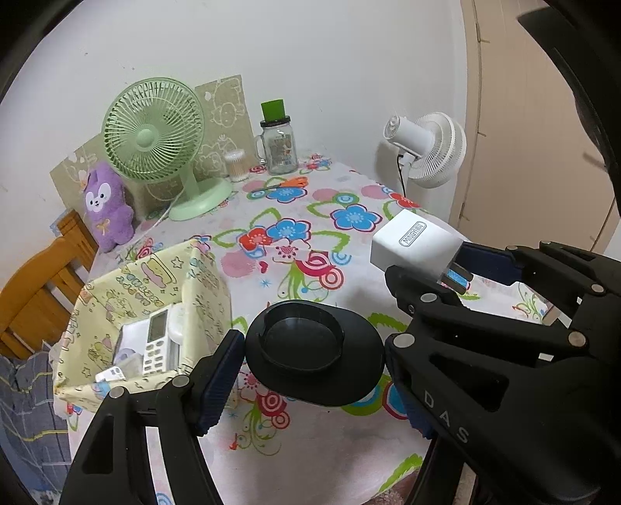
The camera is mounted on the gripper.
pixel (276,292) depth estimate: 29.6 centimetres
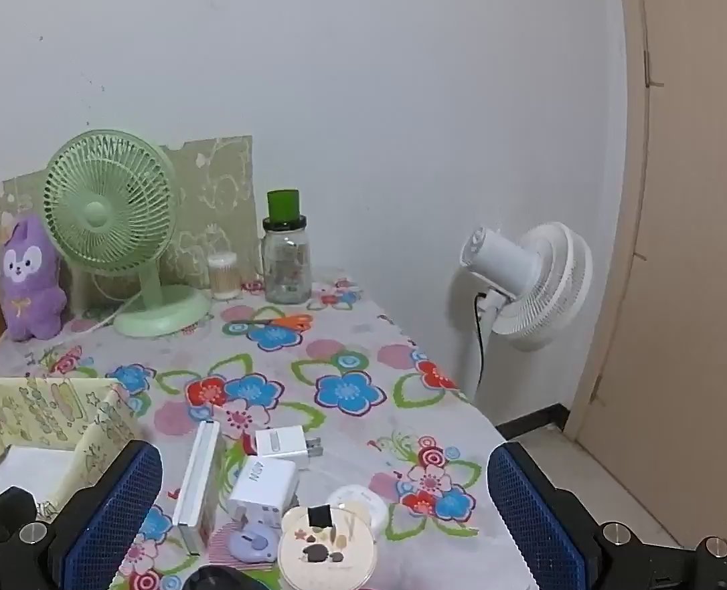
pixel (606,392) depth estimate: 119.7 centimetres
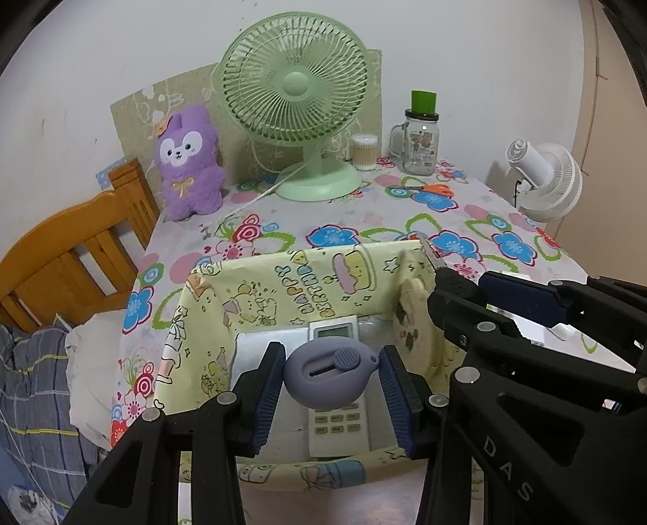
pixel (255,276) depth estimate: 20.0 centimetres
